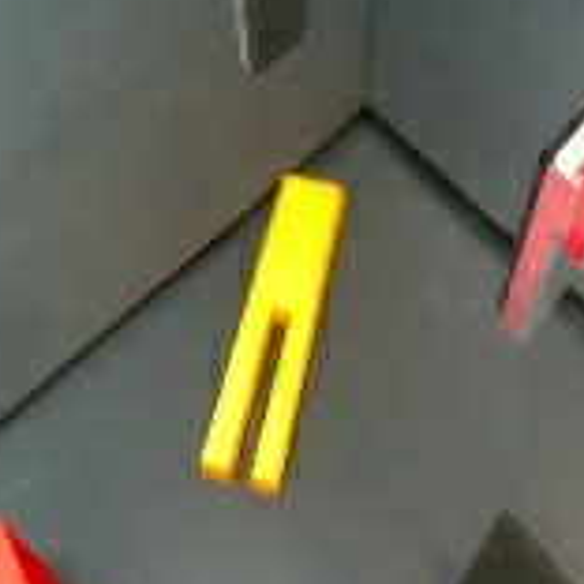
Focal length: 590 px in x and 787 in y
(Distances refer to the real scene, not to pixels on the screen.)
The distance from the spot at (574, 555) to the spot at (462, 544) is 2.1 inches.
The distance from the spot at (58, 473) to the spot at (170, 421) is 2.3 inches.
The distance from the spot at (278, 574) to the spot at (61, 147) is 8.0 inches.
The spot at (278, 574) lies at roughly 11.0 inches from the camera.
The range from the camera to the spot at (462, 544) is 10.9 inches.
